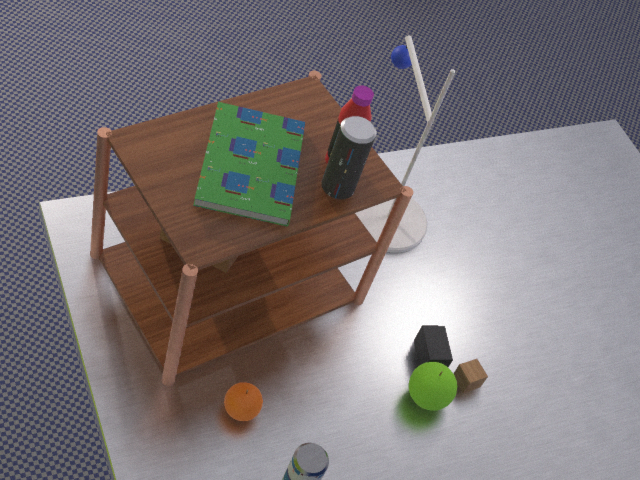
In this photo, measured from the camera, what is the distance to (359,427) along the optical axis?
1.58 m

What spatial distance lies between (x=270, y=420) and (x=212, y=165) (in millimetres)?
431

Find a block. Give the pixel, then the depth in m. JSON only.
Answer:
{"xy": [470, 375], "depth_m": 1.647}

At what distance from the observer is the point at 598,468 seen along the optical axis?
163.5 cm

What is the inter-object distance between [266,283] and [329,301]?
222 millimetres

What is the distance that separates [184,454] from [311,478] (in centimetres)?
22.8

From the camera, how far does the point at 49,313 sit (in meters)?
2.30

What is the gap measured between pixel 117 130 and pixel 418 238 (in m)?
0.66

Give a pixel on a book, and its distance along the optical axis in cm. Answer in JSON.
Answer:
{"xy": [251, 164], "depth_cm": 144.2}

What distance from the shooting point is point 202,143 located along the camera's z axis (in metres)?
1.47

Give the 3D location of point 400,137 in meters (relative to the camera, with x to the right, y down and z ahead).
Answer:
(0.248, -0.316, 2.949)

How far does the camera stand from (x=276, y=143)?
1480mm

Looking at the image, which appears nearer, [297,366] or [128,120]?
[297,366]

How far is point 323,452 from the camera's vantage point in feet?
4.56

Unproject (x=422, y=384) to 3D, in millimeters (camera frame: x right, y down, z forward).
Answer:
(170, 239, 1584)

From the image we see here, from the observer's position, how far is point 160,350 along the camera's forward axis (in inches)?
62.05

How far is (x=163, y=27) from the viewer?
301.5cm

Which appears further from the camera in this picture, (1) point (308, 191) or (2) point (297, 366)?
(2) point (297, 366)

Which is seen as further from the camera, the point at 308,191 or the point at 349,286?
the point at 349,286
